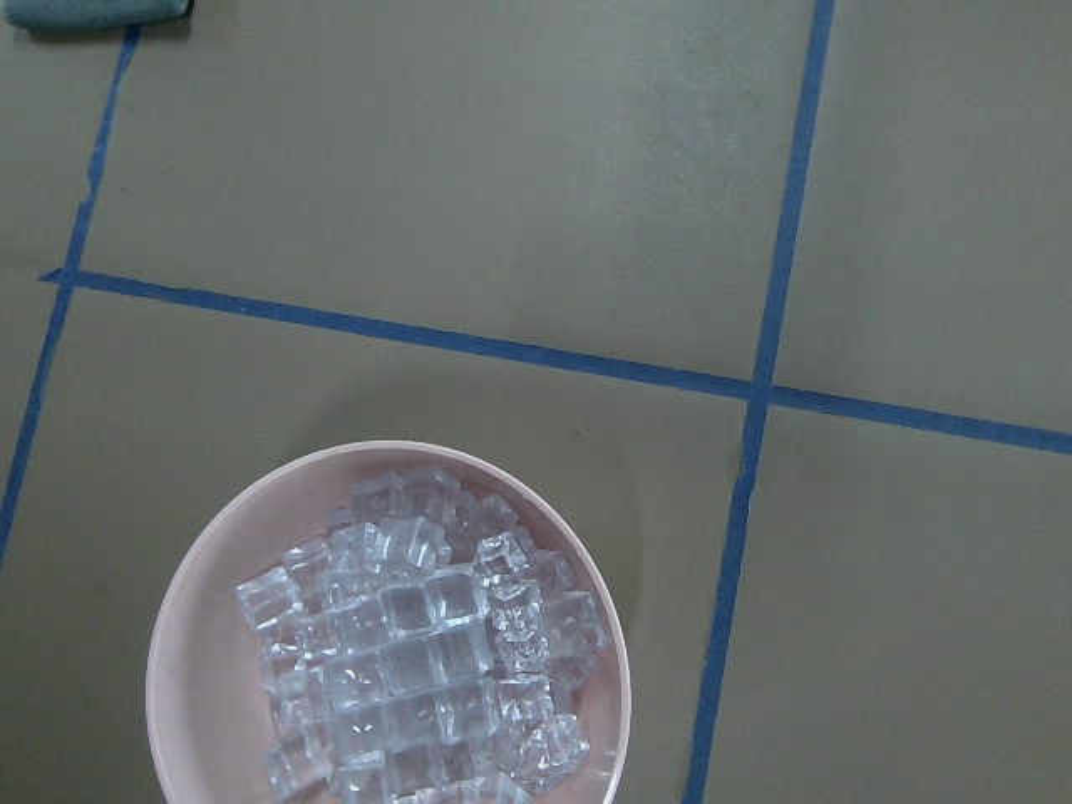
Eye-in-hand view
**Question:** need width of the ice @ (x=270, y=595)
[inches] A rough figure will do.
**Answer:** That'd be about 1 in.

**Question:** Estimate the distance between the camera and the pink bowl. [inches] A rough figure will do.
**Answer:** The pink bowl sits about 14 in away.

**Question:** From the camera, how far is the ice @ (x=270, y=595) (inches)? A rough figure will do.
**Answer:** Around 15 in.

